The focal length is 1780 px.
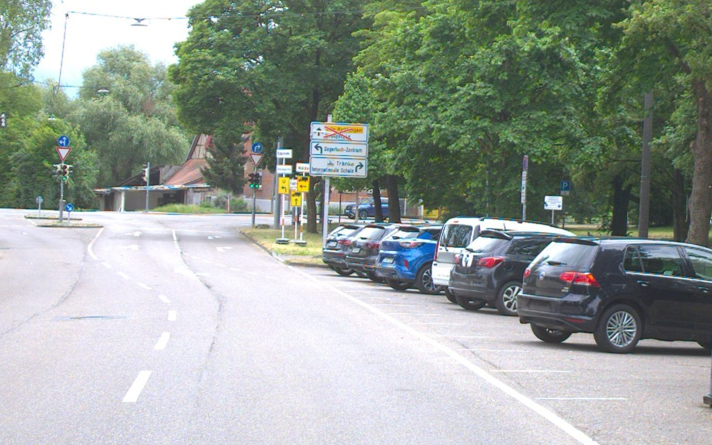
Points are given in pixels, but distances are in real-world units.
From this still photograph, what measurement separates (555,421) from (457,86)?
128ft

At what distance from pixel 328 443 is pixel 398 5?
62205mm

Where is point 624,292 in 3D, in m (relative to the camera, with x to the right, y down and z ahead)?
(3.31, 0.85, 21.88)

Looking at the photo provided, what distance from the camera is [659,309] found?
2215 centimetres

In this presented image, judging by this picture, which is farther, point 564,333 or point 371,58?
point 371,58

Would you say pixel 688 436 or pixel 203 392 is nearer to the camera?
pixel 688 436

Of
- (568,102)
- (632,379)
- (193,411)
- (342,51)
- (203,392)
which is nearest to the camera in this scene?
(193,411)

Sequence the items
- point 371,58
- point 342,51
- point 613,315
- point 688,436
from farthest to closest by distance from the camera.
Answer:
point 342,51 > point 371,58 > point 613,315 > point 688,436

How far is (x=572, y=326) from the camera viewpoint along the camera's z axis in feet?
72.2

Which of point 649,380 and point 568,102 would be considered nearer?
point 649,380

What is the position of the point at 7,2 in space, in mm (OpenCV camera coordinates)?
(-8716, -5470, 44809)

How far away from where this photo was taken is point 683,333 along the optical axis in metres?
22.2

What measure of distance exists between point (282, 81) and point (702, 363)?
5795 cm

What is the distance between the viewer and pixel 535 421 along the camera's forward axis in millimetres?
13779

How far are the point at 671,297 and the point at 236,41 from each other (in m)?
58.7

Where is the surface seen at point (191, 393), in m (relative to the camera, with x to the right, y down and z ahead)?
(-1.50, 1.54, 16.20)

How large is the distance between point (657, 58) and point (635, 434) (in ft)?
76.7

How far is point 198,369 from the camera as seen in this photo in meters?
18.7

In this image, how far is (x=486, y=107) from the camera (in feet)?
168

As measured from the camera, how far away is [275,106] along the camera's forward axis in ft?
258

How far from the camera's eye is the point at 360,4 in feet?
260

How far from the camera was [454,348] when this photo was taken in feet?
70.2

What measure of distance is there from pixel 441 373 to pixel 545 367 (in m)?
1.49
